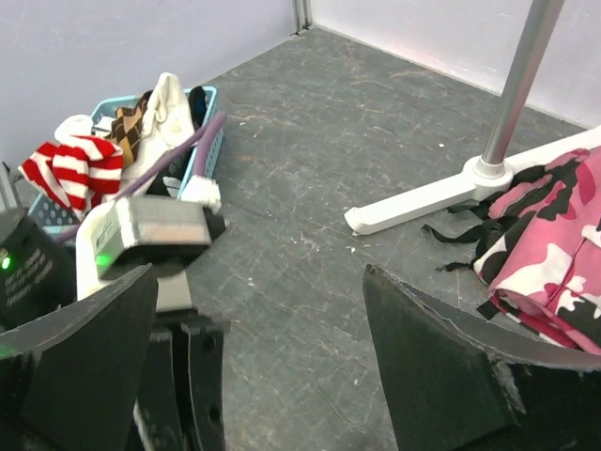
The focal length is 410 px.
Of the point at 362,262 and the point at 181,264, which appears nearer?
the point at 181,264

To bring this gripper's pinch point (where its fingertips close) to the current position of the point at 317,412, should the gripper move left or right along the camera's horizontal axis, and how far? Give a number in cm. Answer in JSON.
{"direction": "right", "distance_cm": 3.1}

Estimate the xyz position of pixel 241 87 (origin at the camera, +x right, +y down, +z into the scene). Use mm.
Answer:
(-115, -267, 781)

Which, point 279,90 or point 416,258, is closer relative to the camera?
point 416,258

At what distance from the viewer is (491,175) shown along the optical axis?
1.662 feet

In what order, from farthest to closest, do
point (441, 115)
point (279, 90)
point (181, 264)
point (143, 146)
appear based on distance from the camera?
point (279, 90)
point (441, 115)
point (143, 146)
point (181, 264)

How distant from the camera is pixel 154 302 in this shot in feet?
0.457

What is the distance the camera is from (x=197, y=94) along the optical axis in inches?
24.16

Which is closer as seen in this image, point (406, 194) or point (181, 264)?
point (181, 264)

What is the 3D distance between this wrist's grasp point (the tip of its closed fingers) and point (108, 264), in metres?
0.070

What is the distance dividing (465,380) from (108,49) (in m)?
0.850

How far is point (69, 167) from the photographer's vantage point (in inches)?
18.57

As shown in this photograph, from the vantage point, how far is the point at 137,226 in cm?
15.9

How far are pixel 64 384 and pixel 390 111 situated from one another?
660 mm

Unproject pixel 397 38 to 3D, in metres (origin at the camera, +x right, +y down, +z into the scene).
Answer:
(0.183, -0.357, 0.791)

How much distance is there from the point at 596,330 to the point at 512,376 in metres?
0.379

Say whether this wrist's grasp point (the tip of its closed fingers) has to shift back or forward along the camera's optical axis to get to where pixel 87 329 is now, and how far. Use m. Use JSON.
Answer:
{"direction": "back", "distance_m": 0.062}

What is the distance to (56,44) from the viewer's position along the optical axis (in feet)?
2.225

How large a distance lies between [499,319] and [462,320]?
370 millimetres

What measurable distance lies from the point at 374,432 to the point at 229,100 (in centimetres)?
61.1

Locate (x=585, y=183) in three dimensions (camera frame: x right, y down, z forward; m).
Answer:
(0.297, -0.044, 0.452)

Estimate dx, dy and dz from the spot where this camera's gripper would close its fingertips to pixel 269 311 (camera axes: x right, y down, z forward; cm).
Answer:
(-2.1, 7.9, 30.7)

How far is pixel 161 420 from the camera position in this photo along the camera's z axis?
16.7 cm

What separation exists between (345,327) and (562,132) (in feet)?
1.386

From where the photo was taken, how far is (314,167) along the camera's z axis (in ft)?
1.985

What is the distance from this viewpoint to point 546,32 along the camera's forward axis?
0.379 meters

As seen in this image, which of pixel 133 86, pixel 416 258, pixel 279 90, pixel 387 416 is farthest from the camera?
pixel 133 86
